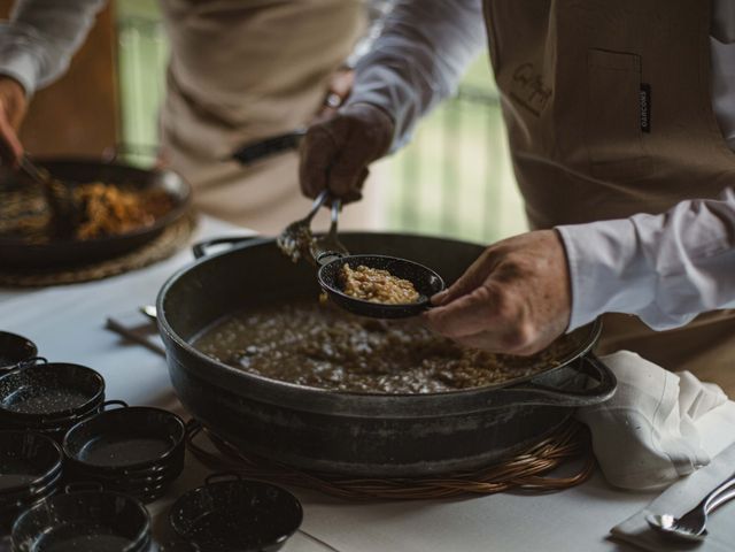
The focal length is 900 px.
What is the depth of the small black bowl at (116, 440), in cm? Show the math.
Opposite edges: (63, 440), (185, 440)
True size ≈ 16.4 cm
Apparent size = 185 − 63 = 122 px
Distance = focal length × true size / apparent size = 900 × 16.4 / 122 = 121.0 cm
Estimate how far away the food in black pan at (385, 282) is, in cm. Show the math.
Opposite edges: (339, 278), (419, 294)
True size ≈ 11.4 cm
Apparent size = √((419 − 339)² + (294 − 278)²) = 82 px
Distance = focal length × true size / apparent size = 900 × 11.4 / 82 = 125.1 cm
